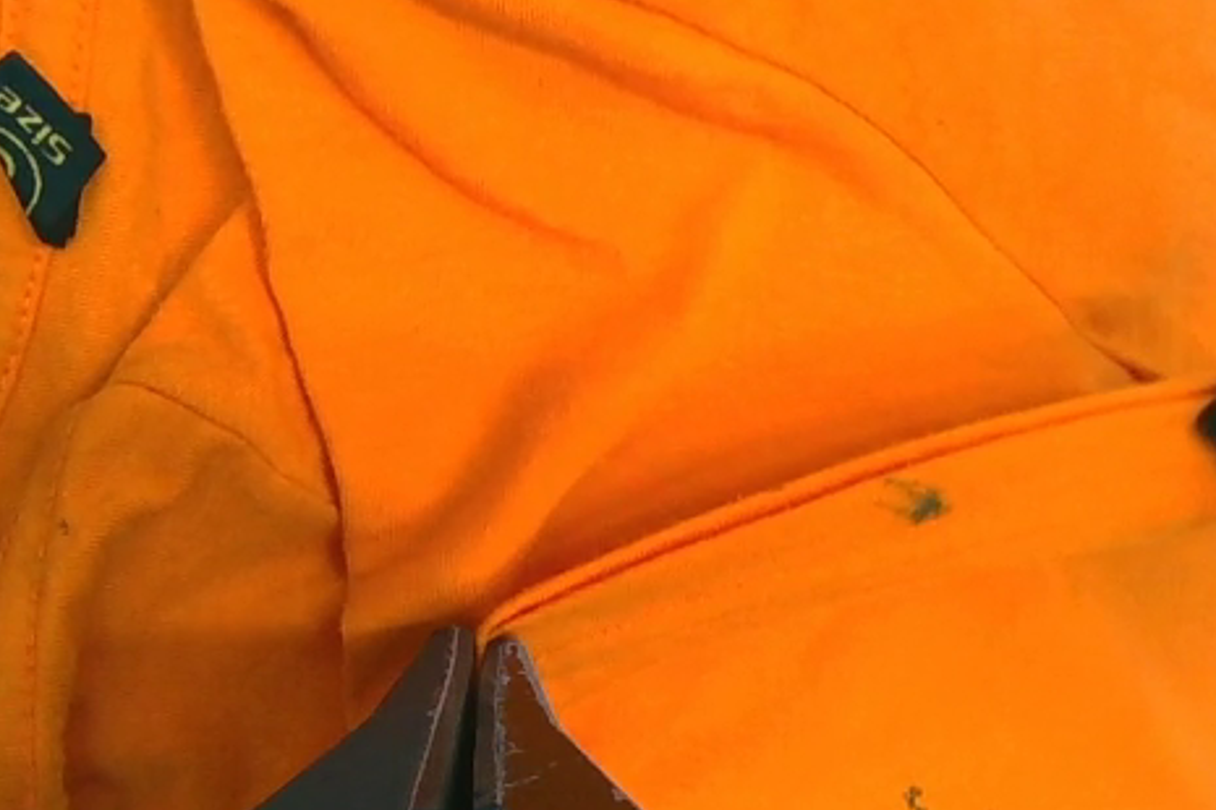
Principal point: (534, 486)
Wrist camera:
Identify the black size label and give its position relative to the camera as x, y, z in cm, using the axes x right, y forward, z up.
(-6.2, 12.9, 4.2)
